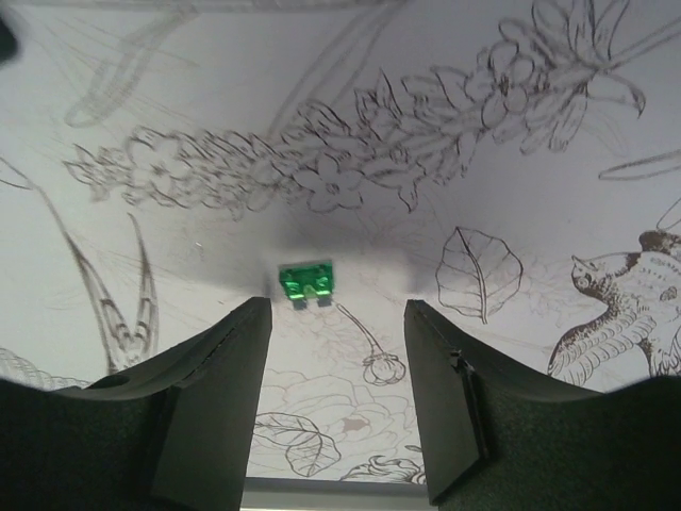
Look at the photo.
[request] Which way, and how far, should the hand shift sideways to be centered on the green fuse?
[reply] 0.3 inches left
[request] What forward distance along the gripper's axis separates the fingertips from the green fuse?
[reply] 0.3 inches
